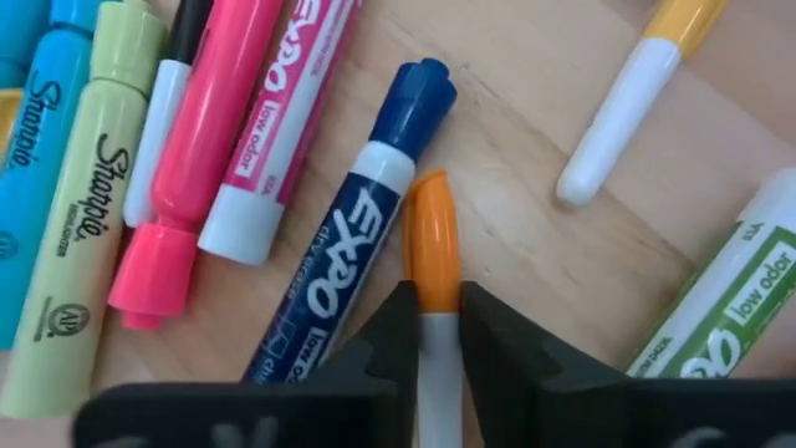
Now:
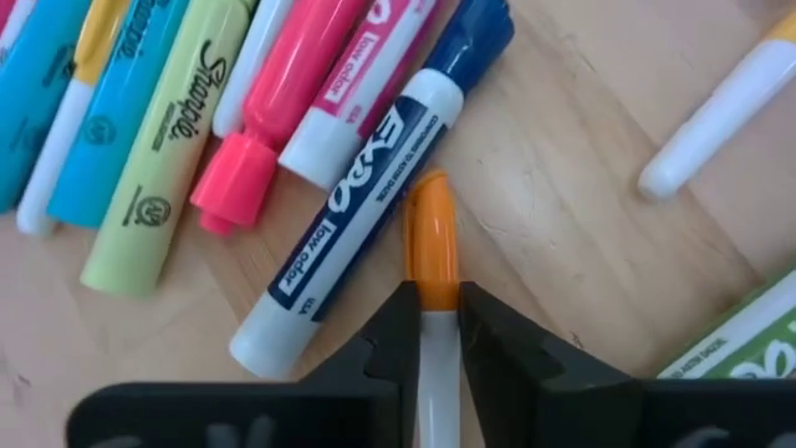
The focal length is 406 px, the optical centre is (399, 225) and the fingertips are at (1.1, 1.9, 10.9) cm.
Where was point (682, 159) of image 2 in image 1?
[592, 165]
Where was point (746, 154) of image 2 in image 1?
[653, 148]
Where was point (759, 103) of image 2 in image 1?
[650, 99]
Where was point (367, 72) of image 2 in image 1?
[274, 141]
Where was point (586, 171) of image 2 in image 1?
[506, 192]
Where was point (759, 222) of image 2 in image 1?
[680, 211]
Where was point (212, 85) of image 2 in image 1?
[115, 177]
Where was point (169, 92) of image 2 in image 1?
[70, 193]
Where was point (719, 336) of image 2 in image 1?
[664, 335]
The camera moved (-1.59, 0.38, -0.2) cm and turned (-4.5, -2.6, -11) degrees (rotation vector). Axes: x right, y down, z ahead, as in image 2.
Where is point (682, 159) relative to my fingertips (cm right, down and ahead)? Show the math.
Same point in image 1: (592, 165)
Lens distortion: small
Without the rotation = (592, 165) rotated by (4.5, 2.6, 11) degrees = (629, 172)
Parallax in x = 629 - 682 = -53 px
Pixels from centre = 629 - 399 = 230 px
Depth = (focal length · move right - pixels from centre · move ahead) / parallax = (406 · (-1.59) - 230 · (-0.2)) / (-53) = (-645.54 - (-46)) / (-53) = -599.54 / (-53) = 11.3 cm
Right of the camera = (x - centre x) · depth / focal length = (682 - 399) · 11.3 / 406 = 7.9 cm
Down from the camera = (y - centre y) · depth / focal length = (159 - 225) · 11.3 / 406 = -1.8 cm
From the fingertips = (right, down, depth) - fingertips = (7.9, -1.8, 11.3) - (1.1, 1.9, 10.9) = (6.8, -3.7, 0.4) cm
Would the fingertips close on that exact spot? no
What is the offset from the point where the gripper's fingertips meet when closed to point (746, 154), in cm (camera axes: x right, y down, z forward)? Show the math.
Same point in image 1: (653, 148)
Lens distortion: small
Without the rotation = (653, 148) rotated by (4.5, 2.6, 11) degrees = (697, 166)
Parallax in x = 697 - 746 = -49 px
Pixels from centre = 697 - 399 = 298 px
Depth = (focal length · move right - pixels from centre · move ahead) / parallax = (406 · (-1.59) - 298 · (-0.2)) / (-49) = (-645.54 - (-59.6)) / (-49) = -585.94 / (-49) = 12.0 cm
Right of the camera = (x - centre x) · depth / focal length = (746 - 399) · 12.0 / 406 = 10.3 cm
Down from the camera = (y - centre y) · depth / focal length = (154 - 225) · 12.0 / 406 = -2.1 cm
From the fingertips = (right, down, depth) - fingertips = (10.3, -2.1, 12.0) - (1.1, 1.9, 10.9) = (9.2, -4.0, 1.1) cm
Would the fingertips close on that exact spot? no
